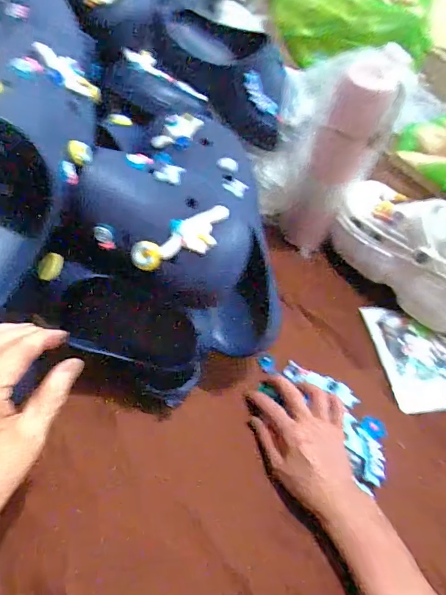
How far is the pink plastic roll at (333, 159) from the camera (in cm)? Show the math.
Edges: (385, 66), (299, 252)
Real span ≈ 26.8 cm
Span in the image = √((385 − 299)² + (252 − 66)²) = 205 px
Focal length ≈ 430 px
Depth = focal length × real span / span in the image = 430 × 26.8 / 205 = 56.2 cm
